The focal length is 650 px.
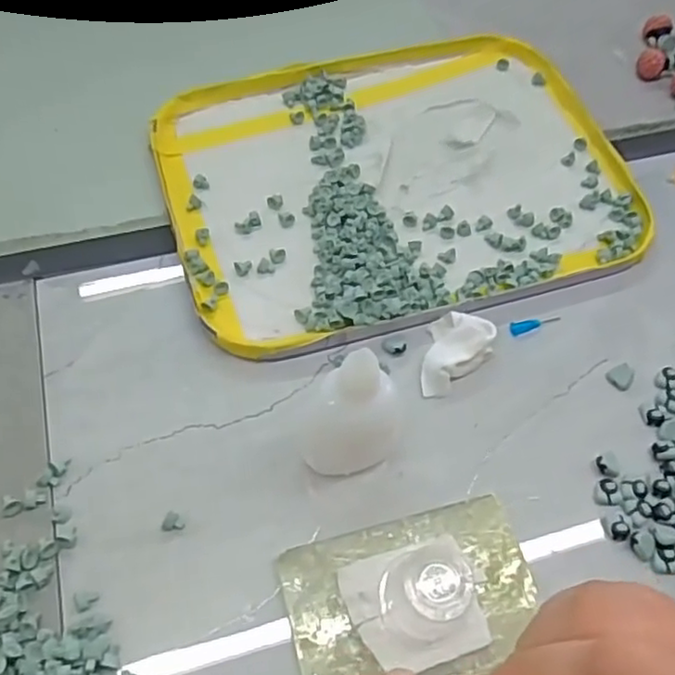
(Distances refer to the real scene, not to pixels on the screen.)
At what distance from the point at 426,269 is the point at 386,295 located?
0.038 metres

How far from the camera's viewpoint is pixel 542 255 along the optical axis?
1.222 feet

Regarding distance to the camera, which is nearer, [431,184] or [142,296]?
[142,296]

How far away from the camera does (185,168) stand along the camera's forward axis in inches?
15.61

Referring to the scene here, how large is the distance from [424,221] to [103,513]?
23.4 centimetres

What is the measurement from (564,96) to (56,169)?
1.301ft

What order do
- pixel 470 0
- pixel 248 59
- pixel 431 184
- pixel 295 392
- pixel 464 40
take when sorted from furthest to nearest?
1. pixel 248 59
2. pixel 470 0
3. pixel 464 40
4. pixel 431 184
5. pixel 295 392

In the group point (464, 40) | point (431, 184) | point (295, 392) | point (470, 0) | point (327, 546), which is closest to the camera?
point (327, 546)

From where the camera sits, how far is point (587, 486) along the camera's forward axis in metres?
0.307

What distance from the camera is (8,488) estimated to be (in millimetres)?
292

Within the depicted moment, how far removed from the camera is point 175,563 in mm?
282

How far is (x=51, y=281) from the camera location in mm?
357

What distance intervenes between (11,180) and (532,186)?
0.385m

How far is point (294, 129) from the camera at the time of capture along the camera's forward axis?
0.418 metres

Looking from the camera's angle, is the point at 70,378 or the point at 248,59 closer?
the point at 70,378

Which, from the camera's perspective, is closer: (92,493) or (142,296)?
(92,493)

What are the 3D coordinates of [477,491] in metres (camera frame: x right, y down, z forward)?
(0.065, 0.072, 0.303)

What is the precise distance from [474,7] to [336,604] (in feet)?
1.550

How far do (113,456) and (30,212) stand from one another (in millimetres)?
287

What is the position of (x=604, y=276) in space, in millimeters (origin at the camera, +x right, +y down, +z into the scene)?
(154, -35, 373)

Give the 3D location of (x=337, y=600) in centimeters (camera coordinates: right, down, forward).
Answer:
(0.0, 11.1, 27.4)

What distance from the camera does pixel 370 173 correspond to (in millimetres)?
397

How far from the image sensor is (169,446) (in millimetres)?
311
